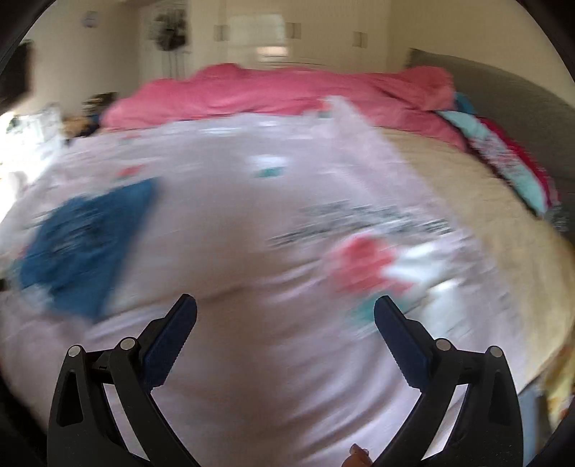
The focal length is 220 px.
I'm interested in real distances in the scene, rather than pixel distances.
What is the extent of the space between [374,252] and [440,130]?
877 millimetres

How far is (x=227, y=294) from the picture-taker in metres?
0.182

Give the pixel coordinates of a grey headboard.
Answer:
(503,83)

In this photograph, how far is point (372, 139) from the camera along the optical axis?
38.3cm

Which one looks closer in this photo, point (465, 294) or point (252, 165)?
point (465, 294)

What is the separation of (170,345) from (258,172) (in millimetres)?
308

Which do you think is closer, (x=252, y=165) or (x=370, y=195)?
(x=370, y=195)

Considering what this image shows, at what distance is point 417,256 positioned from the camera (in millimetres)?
215

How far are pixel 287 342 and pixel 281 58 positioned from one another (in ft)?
9.096

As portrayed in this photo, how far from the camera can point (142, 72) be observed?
81.15 inches

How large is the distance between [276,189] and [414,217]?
0.201 m

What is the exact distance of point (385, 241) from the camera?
0.221m

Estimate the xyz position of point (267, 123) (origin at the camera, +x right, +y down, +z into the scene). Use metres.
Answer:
(-0.048, -0.289, 0.511)

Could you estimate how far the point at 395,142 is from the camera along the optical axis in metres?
0.547

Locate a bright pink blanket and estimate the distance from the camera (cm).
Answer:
[280,93], 65.1 cm

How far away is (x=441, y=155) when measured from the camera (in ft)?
1.768

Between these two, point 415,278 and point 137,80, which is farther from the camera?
point 137,80

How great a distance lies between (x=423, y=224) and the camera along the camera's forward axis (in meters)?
0.259

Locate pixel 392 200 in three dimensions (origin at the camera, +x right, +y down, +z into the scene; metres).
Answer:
(0.156, -0.052, 0.294)
